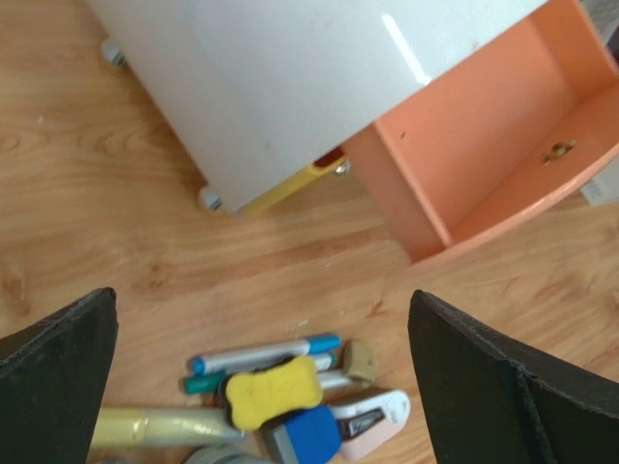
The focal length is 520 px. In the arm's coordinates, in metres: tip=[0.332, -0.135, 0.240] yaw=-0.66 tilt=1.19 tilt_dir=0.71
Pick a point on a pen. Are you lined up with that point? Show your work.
Pen: at (259, 356)
Where the gripper would land, going straight down: (113, 346)
Offset right in the image: about 0.103 m
Offset up in the image: about -0.004 m
Image right, in the arm's axes = (cos(yaw), sin(yaw)) = (cos(-0.66), sin(-0.66)) = (0.790, -0.613)
Image up, in the arm's axes = (-sin(yaw), cos(yaw)) = (0.613, 0.790)
Move = offset right * image right + offset up * image up = 0.103 * (0.790, -0.613) + (-0.004) * (0.613, 0.790) = (0.079, -0.066) m
New position = tip + move = (0.332, -0.135) + (0.079, -0.066) = (0.411, -0.201) m
Distance to move = sqrt(0.079^2 + (-0.066)^2) = 0.103 m
Lined up (within 0.02 m)? 0.103 >= 0.02, so no
